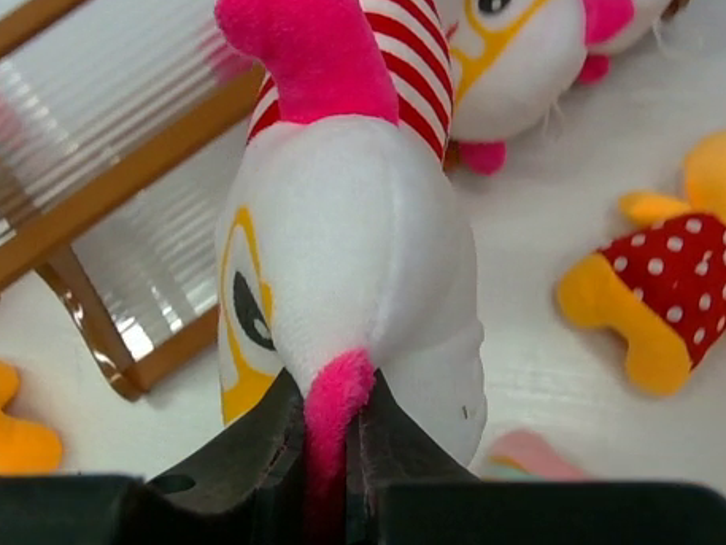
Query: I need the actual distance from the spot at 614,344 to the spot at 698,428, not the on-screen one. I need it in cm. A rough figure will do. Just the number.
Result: 7
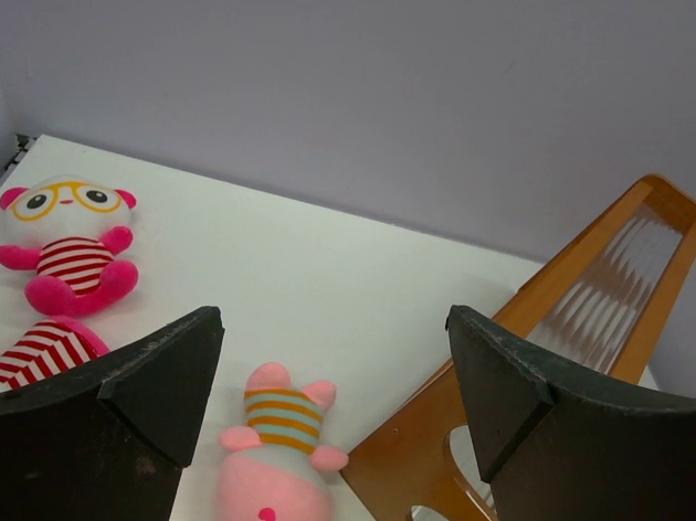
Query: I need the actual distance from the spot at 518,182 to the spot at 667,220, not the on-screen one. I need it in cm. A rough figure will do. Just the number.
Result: 23
